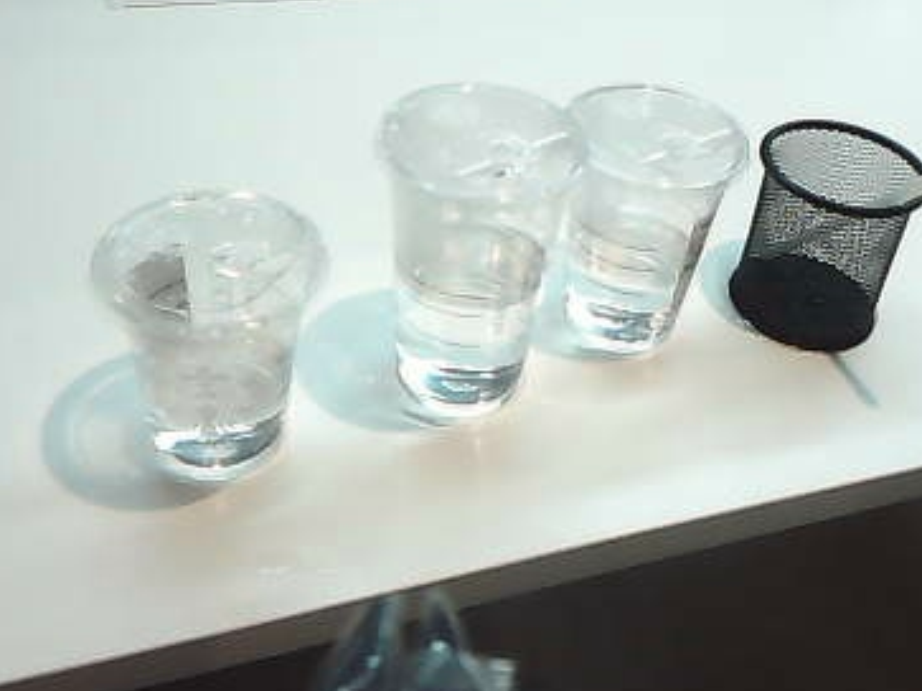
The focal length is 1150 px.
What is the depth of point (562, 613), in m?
1.31
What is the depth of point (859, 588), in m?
1.38
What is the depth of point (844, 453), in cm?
58.1
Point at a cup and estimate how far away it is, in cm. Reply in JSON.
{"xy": [209, 275], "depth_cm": 50.6}
